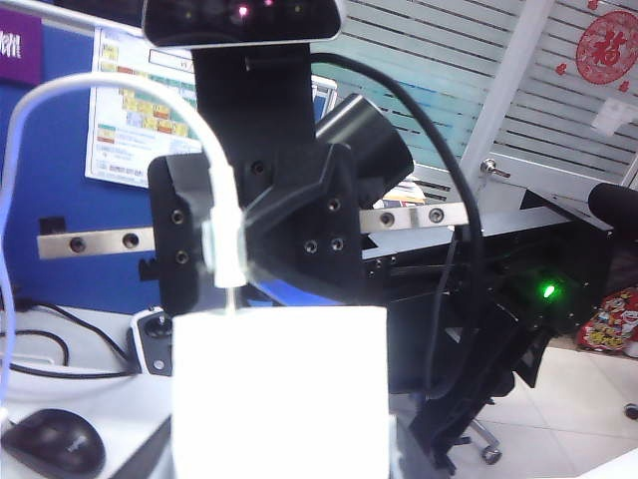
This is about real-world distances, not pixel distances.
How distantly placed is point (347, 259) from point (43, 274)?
714mm

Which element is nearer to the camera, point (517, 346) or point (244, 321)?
point (244, 321)

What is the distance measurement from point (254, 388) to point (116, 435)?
541mm

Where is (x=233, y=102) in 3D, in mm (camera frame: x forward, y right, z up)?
(185, -38, 56)

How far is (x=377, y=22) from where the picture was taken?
1.664 m

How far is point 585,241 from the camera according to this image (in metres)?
0.381

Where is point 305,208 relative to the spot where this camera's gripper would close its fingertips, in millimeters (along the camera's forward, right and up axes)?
(81, 1, 51)

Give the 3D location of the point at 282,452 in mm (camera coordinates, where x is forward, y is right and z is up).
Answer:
(84, -8, -39)

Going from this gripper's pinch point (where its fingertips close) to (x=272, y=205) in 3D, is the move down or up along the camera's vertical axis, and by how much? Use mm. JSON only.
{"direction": "up", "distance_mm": 49}

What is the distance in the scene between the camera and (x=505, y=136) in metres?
1.897

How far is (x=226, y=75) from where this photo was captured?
18.2cm

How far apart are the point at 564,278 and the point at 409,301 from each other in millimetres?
162

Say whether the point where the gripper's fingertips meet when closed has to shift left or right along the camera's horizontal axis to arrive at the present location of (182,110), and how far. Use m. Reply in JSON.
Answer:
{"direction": "left", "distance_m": 0.030}

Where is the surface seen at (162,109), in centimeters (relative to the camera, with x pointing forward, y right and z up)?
(62.5, -22.6, 18.1)

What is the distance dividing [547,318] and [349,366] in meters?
0.385

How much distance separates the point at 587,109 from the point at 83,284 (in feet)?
6.419

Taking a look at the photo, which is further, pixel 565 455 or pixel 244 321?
pixel 565 455

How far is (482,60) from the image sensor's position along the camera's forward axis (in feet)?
5.765

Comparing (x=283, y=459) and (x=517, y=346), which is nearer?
(x=283, y=459)

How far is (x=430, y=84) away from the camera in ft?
5.873

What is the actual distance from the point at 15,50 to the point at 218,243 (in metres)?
0.637

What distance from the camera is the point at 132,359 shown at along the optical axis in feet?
2.190

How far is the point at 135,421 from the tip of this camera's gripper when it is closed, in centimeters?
54.2

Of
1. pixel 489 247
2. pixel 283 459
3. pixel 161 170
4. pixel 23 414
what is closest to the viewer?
pixel 283 459

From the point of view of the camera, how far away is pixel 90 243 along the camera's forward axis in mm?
185

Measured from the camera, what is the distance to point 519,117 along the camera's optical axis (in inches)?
73.41

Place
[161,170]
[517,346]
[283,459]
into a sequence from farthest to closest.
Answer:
1. [517,346]
2. [161,170]
3. [283,459]
